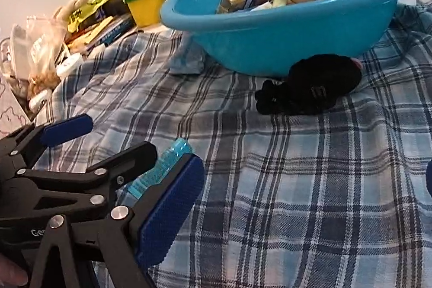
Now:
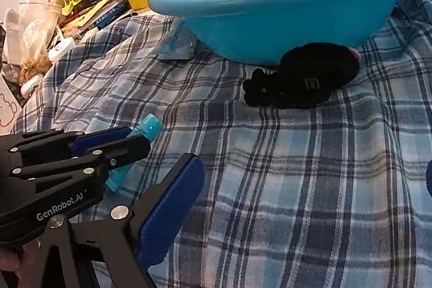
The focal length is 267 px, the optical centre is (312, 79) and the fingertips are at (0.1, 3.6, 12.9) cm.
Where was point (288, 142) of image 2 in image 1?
[299, 146]
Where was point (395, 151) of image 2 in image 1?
[397, 148]
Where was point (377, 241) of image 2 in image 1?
[385, 229]
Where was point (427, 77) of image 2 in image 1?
[424, 81]
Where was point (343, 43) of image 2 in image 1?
[346, 54]
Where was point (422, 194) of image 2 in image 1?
[424, 186]
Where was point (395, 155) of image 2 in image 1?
[397, 152]
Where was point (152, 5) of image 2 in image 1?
[164, 22]
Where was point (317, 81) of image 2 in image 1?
[324, 89]
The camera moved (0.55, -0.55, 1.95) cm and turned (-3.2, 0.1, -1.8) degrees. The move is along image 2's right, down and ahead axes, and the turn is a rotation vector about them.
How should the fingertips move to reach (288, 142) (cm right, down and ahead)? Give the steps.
Match in image 1: (299, 146)
Lens distortion: small
With the camera's turn undone = (299, 146) rotated by (3.2, -0.1, 1.8) degrees = (297, 130)
Shift in y = 130 - 142 = -12 px
Pixels from centre = 130 - 79 = 51 px
Depth = (focal length * move down - pixels from centre * move ahead) / shift = (267 * (-0.55) - 51 * 1.95) / (-12) = (-146.85 - 99.45) / (-12) = -246.3 / (-12) = 20.5 cm
Right of the camera ~ -1.9 cm
Down from the camera ~ 5.0 cm
From the fingertips = (right, down, depth) - fingertips = (-1.9, 5.0, 20.5) - (0.1, 3.6, 12.9) = (-2.0, 1.4, 7.6) cm
Would the fingertips close on that exact spot? no
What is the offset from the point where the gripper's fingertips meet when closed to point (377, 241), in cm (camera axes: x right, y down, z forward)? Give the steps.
Match in image 1: (385, 229)
Lens distortion: too large to triangulate
Estimated depth ~ 12.8 cm
Right of the camera ~ 3.7 cm
Down from the camera ~ 9.2 cm
From the fingertips = (right, down, depth) - fingertips = (3.7, 9.2, 12.8) - (0.1, 3.6, 12.9) = (3.6, 5.6, -0.1) cm
Would the fingertips close on that exact spot? no
